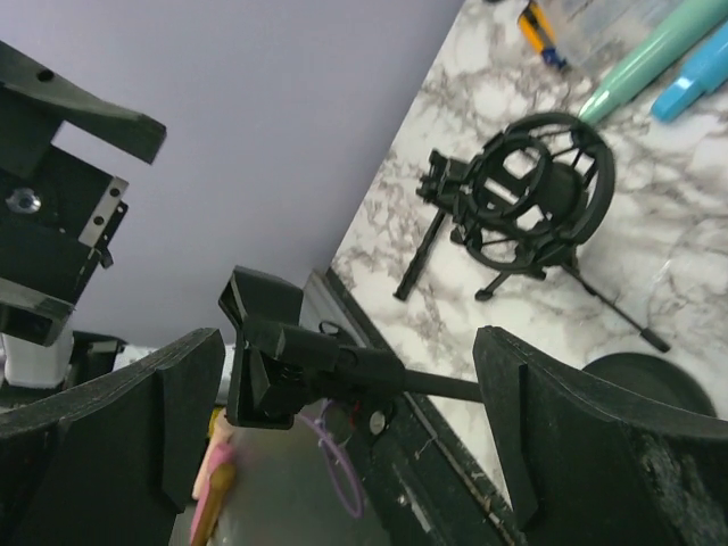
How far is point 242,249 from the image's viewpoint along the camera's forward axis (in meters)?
0.803

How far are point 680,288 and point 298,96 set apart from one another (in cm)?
60.1

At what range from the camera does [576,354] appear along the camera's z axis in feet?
1.305

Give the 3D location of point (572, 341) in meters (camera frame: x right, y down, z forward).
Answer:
(0.187, 0.060, 0.404)

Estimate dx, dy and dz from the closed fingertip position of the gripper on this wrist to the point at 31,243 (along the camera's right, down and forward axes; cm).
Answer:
(-18.1, -3.7, 9.6)

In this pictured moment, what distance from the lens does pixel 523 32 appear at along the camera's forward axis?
0.555 m

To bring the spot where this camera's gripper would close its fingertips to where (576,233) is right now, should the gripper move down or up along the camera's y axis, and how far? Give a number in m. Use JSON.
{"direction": "up", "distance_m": 0.040}

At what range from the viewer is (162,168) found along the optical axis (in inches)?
27.24

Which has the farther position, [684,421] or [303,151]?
[303,151]

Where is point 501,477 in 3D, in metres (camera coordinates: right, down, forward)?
(0.128, 0.193, 0.425)

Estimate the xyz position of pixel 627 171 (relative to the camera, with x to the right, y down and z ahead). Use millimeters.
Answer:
(239, -96, 406)

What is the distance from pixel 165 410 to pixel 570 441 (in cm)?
8.7

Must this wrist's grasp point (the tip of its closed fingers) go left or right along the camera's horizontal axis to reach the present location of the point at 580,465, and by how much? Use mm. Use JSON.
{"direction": "right", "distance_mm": 43}

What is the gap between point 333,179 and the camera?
0.808 metres

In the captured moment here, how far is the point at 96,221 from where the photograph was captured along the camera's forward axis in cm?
26.9

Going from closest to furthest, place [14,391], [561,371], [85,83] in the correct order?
1. [561,371]
2. [14,391]
3. [85,83]

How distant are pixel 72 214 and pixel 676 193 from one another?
1.460ft

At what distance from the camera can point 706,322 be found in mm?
323

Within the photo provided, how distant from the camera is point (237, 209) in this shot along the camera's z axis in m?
0.766

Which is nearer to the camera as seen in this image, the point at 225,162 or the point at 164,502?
the point at 164,502

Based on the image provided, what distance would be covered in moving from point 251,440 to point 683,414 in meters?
0.923

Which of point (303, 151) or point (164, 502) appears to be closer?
point (164, 502)

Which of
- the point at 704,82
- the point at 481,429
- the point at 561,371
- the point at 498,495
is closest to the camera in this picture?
the point at 561,371

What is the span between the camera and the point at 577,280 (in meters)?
0.377

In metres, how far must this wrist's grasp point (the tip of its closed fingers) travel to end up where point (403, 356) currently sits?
0.454

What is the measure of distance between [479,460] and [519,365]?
0.389 meters
